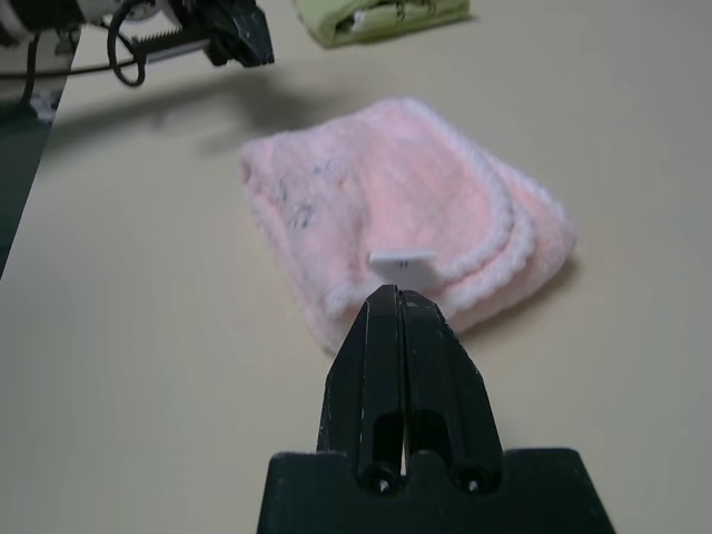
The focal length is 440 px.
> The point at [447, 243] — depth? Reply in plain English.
The point at [447, 243] has a depth from the camera of 201 millimeters.
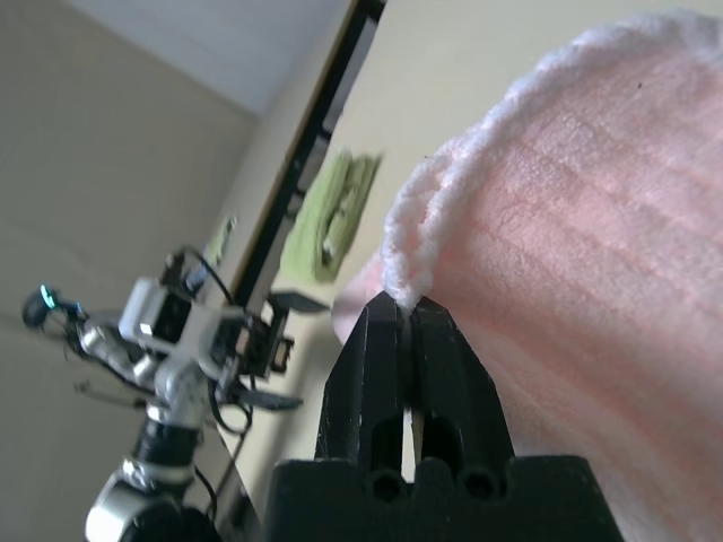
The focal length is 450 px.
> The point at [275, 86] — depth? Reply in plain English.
The point at [275, 86] has a depth from the camera of 1951 millimeters.
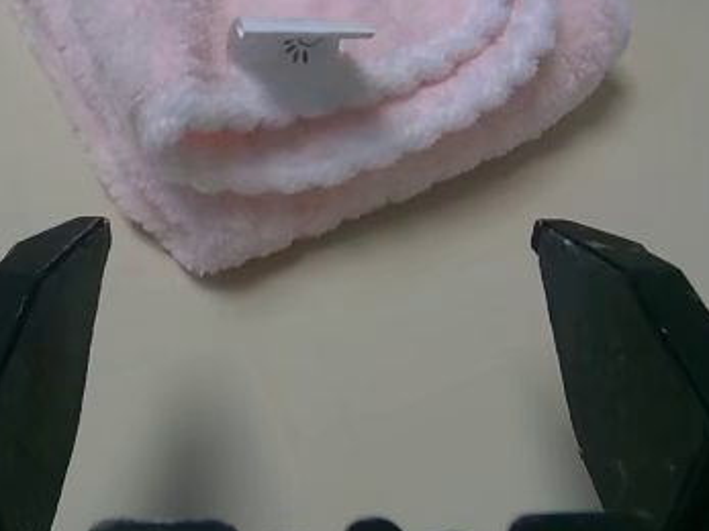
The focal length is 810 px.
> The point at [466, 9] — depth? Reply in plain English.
The point at [466, 9] has a depth from the camera of 200 millimeters.
